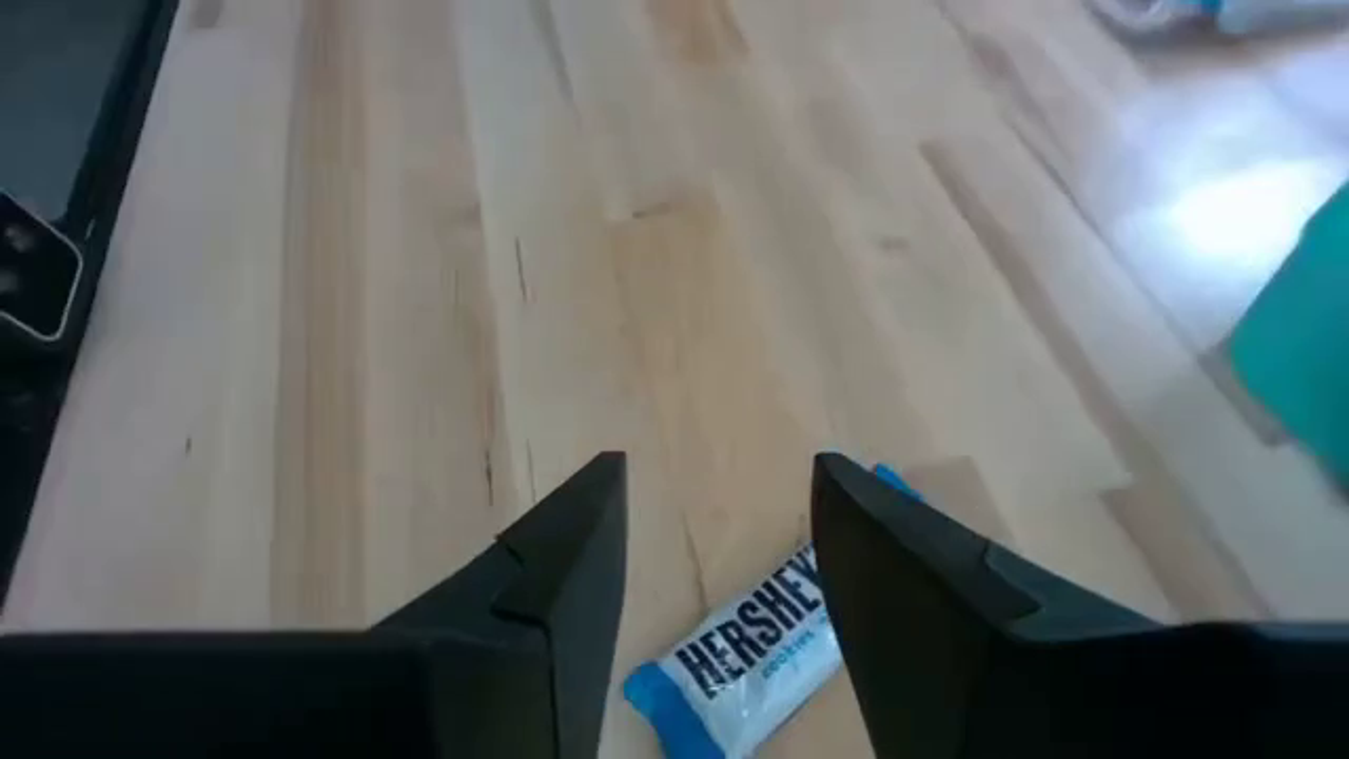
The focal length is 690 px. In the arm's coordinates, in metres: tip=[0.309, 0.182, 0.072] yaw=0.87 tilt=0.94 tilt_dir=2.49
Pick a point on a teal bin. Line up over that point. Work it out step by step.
Teal bin: at (1291, 338)
Where the gripper would land: (733, 613)
Gap right in the image ≈ 0.162 m
Gap up in the image ≈ 0.070 m
Image right, in the arm's axes = (cos(yaw), sin(yaw)) = (cos(0.87), sin(0.87)) = (0.645, 0.764)
Image up, in the arm's axes = (-sin(yaw), cos(yaw)) = (-0.764, 0.645)
Move = gap right × image right + gap up × image up = 0.162 × (0.645, 0.764) + 0.070 × (-0.764, 0.645) = (0.051, 0.169) m
Goal = tip + move = (0.309, 0.182) + (0.051, 0.169) = (0.360, 0.351) m
Length of the move = √(0.051² + 0.169²) = 0.177 m
Already lined up (within 0.02 m)? 0.177 ≥ 0.02, so no
